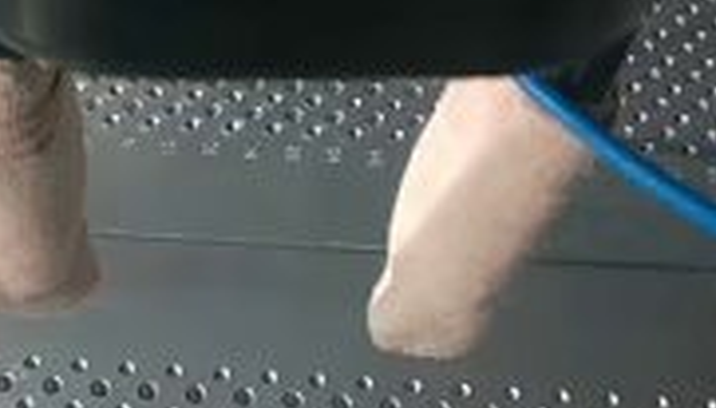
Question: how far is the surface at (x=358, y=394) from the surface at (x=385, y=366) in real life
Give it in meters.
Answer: approx. 0.018 m

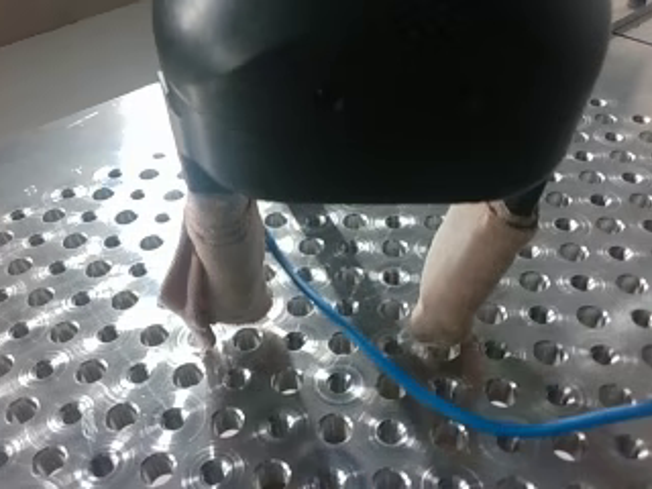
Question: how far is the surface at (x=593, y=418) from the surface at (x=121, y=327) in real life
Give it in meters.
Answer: approx. 0.135 m

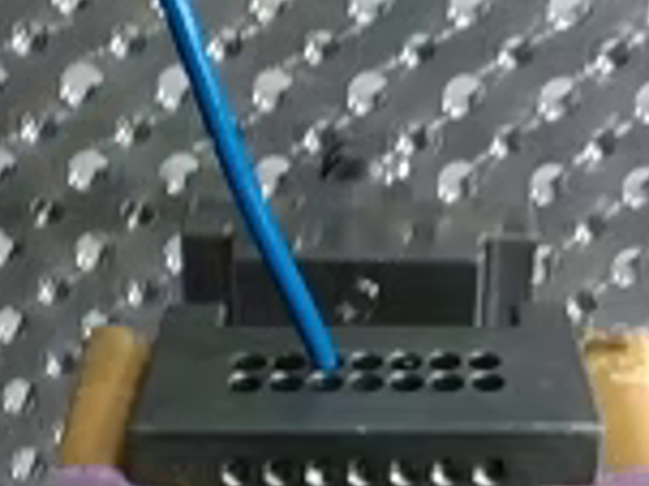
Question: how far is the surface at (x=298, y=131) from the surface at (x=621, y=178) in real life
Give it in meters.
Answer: approx. 0.070 m

